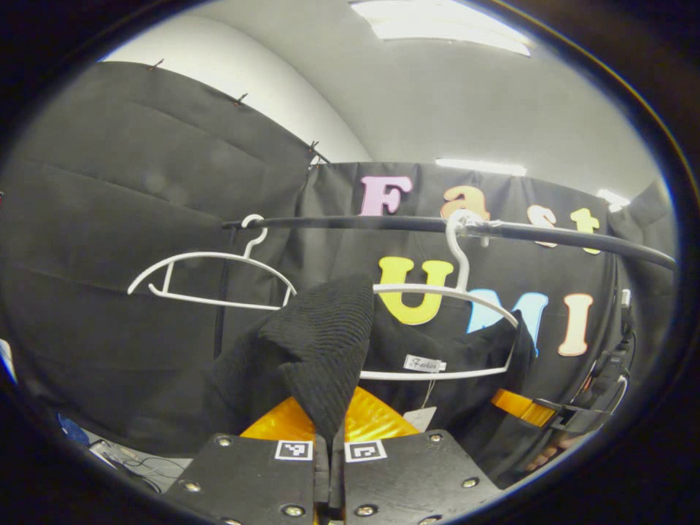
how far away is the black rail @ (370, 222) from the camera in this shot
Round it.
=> 11in.
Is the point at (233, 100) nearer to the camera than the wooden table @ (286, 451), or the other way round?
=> Not found.
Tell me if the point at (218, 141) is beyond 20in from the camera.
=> Yes.
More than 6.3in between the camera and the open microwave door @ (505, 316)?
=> No open microwave door in this image.
